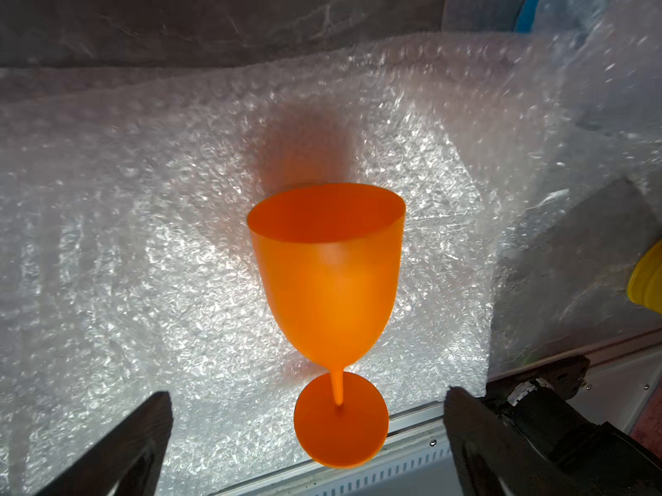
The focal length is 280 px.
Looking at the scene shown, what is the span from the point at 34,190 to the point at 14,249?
39 mm

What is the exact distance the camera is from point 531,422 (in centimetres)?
34.4

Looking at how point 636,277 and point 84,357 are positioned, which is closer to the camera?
point 84,357

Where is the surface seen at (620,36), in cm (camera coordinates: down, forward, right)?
(-14.9, 22.6, 21.6)

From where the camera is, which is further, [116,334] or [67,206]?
[116,334]

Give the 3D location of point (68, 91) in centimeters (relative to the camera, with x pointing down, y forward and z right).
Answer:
(-7.6, 13.3, -13.7)

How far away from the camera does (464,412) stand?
8.9 centimetres

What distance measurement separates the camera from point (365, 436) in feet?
0.698

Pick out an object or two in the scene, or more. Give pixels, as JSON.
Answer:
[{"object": "orange glass", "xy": [327, 278]}]

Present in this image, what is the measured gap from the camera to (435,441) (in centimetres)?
37.2

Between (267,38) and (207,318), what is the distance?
0.178m

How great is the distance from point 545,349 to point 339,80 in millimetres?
399

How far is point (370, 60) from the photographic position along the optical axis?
177 mm

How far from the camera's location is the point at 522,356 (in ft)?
1.208

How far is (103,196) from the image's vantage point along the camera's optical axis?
5.93 inches

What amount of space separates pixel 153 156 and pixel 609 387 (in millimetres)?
672

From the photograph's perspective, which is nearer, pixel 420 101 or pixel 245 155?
pixel 245 155

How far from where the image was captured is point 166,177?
6.23 inches
